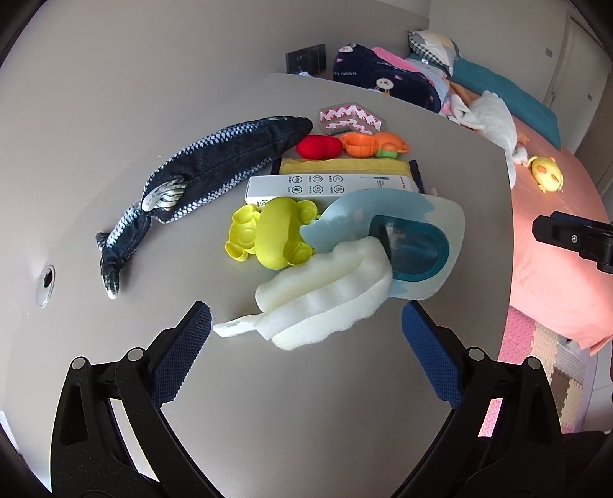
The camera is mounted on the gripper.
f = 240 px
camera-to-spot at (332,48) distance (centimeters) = 52.4
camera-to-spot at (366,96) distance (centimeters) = 34.3
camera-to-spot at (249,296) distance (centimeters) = 16.8
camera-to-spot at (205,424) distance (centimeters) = 11.6
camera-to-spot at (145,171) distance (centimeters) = 25.4
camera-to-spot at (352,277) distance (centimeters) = 11.8
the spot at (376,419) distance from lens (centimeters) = 12.0
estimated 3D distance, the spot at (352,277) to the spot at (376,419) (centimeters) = 10.2
